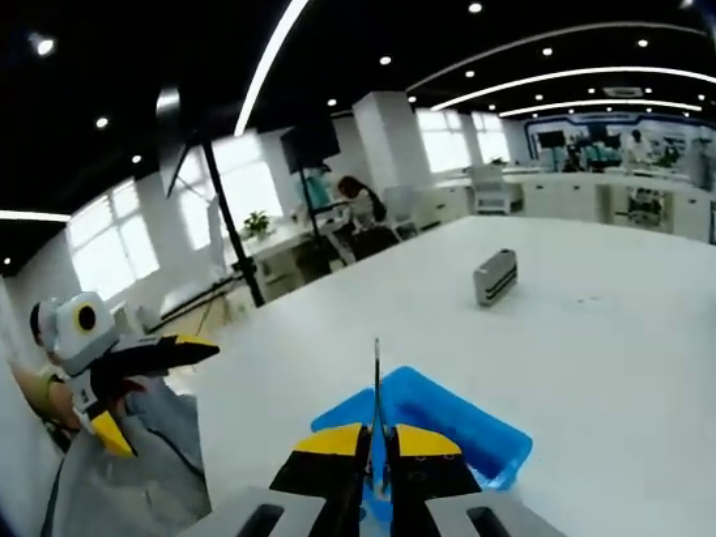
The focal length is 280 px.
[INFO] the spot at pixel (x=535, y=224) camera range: 0.82 meters
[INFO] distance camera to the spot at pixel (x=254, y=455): 0.26 meters
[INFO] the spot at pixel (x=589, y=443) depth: 0.15 meters
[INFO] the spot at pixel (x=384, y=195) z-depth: 2.67 meters
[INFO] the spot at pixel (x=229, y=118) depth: 3.33 meters
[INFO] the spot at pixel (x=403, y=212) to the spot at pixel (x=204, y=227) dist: 3.04 meters
